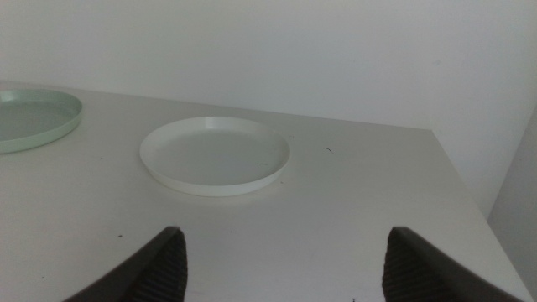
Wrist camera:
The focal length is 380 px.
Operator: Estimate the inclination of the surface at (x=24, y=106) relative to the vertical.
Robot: 87°
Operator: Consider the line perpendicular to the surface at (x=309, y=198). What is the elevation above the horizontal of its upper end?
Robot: 90°
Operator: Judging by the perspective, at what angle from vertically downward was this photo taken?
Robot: 62°
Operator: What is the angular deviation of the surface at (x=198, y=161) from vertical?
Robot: 89°
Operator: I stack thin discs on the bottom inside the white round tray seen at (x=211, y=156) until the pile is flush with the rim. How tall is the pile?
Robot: 1.4 cm
